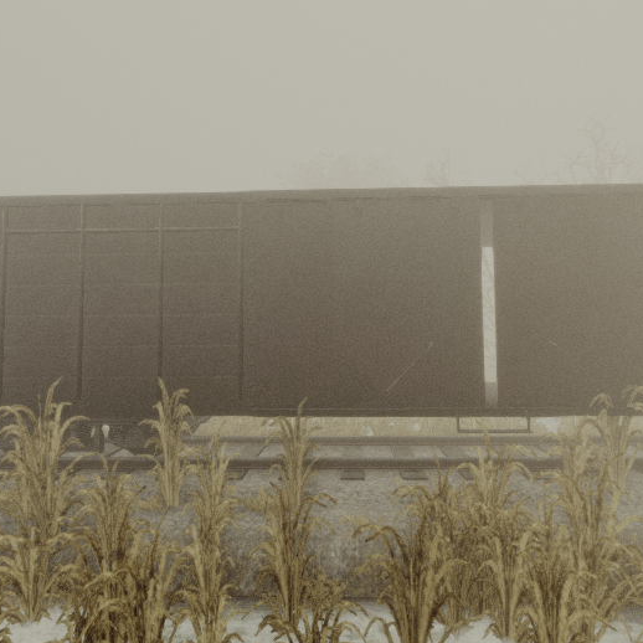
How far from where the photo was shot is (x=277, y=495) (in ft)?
19.0

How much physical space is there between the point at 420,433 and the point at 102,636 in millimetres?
7242

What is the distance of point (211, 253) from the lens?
6.65m

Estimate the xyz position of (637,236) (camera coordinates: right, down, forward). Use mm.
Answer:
(5083, -1372, 6139)

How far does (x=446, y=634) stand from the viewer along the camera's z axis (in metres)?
3.62

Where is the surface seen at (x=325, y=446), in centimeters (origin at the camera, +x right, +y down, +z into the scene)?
(11, 273, 876)

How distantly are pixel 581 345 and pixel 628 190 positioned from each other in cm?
256

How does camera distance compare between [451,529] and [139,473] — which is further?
[139,473]

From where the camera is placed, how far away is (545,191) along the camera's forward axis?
6.14 meters

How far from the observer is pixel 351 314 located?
253 inches

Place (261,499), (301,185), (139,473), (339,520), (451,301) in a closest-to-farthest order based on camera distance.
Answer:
(339,520) → (261,499) → (451,301) → (139,473) → (301,185)

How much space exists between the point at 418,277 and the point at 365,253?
0.95m

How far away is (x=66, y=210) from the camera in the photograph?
6.86 meters

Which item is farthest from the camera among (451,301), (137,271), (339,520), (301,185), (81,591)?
(301,185)

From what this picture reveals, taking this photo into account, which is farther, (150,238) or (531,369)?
(150,238)

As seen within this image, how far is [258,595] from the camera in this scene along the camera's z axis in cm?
485

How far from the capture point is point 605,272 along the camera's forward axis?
242 inches

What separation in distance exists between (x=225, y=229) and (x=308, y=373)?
274 cm

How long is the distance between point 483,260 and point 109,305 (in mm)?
14635

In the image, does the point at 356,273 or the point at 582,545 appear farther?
the point at 356,273

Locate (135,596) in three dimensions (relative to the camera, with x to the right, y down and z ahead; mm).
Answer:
(-1695, 2520, 3765)

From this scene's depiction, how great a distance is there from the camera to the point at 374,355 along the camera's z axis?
6.37 m

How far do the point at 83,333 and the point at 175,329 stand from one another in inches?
60.4
